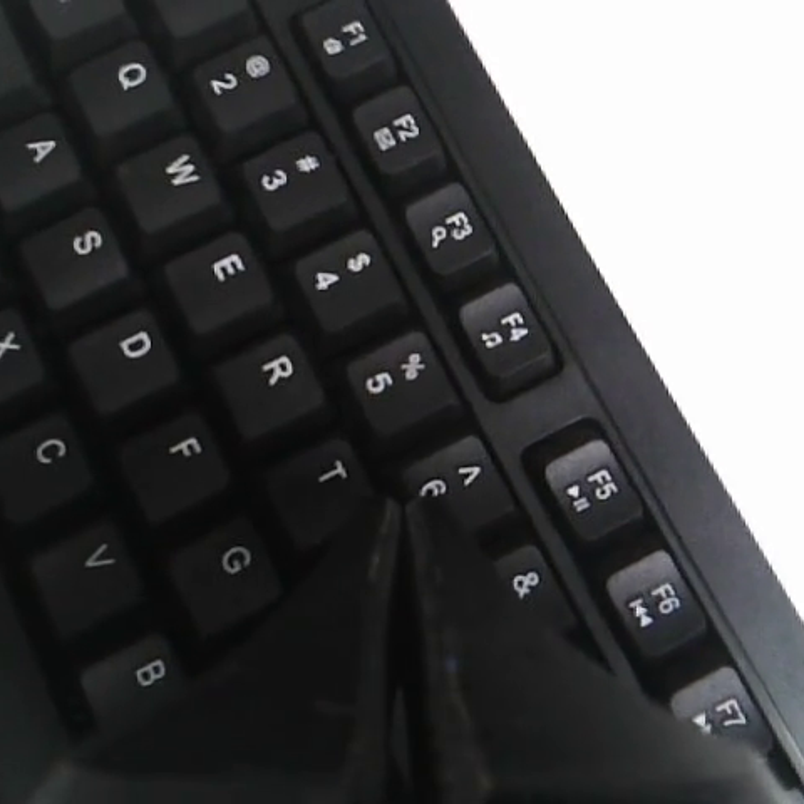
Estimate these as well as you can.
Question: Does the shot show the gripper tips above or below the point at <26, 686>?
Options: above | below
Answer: above

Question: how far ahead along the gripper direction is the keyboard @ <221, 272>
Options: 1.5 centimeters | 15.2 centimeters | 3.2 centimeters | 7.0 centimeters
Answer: 3.2 centimeters

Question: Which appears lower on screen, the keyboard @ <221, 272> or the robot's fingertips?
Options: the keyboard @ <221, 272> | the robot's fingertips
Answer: the robot's fingertips

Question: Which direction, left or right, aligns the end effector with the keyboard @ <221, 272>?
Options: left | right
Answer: left

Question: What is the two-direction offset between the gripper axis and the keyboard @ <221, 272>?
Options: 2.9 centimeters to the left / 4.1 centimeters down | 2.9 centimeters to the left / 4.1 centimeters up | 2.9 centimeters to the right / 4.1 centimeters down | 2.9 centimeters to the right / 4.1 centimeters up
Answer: 2.9 centimeters to the left / 4.1 centimeters up

